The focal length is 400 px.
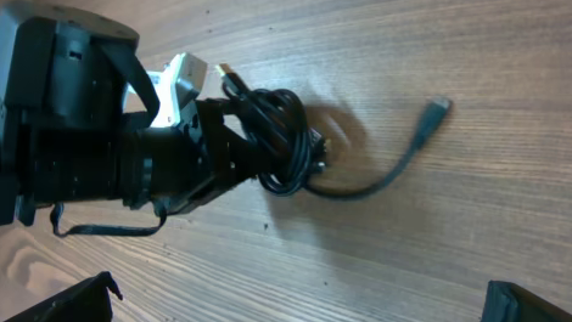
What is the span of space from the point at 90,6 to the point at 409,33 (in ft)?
2.03

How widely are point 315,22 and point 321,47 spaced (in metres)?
0.03

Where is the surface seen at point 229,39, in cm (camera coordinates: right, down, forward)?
(-6.8, -14.8, 48.1)

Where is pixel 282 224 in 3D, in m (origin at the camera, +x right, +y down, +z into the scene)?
(-0.002, 0.063, 0.398)

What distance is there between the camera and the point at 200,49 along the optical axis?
20.21 inches

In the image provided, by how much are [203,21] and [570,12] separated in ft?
1.33

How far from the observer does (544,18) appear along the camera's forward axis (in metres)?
0.28

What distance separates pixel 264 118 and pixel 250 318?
0.21 meters

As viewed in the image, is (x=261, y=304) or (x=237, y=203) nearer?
(x=261, y=304)

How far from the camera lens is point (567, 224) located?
25.5cm

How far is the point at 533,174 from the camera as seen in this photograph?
271 millimetres

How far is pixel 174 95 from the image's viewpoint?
33.5cm

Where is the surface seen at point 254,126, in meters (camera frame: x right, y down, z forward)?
(-0.028, -0.031, 0.361)

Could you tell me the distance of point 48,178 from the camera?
0.24 meters

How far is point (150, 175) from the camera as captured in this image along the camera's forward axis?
11.26 inches

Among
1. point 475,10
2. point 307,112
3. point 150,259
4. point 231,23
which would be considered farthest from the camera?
point 150,259

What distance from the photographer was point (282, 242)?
396 mm

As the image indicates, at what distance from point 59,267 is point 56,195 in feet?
1.66

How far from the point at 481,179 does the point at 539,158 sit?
0.04m

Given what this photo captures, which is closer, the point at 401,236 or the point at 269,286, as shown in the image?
the point at 401,236

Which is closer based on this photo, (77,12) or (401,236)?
(77,12)

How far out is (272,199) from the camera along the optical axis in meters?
0.41

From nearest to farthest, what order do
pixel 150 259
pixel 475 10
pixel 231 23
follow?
pixel 475 10 → pixel 231 23 → pixel 150 259
